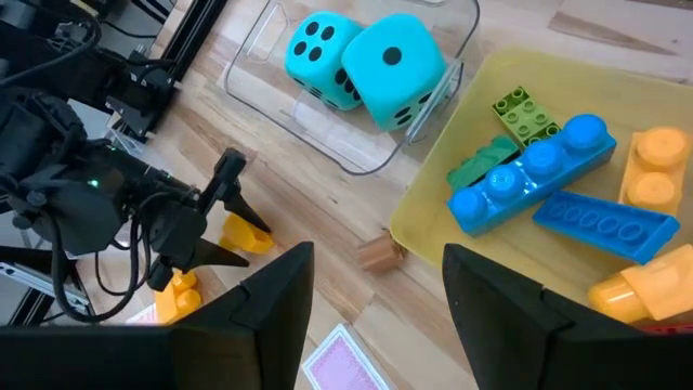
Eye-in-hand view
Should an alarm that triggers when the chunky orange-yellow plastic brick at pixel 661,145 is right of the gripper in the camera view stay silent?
no
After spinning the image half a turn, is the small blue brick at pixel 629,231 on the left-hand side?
yes
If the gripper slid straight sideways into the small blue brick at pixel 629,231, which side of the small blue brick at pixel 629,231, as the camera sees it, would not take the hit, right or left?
right
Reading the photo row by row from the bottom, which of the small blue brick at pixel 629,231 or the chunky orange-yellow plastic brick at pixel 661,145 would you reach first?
the small blue brick
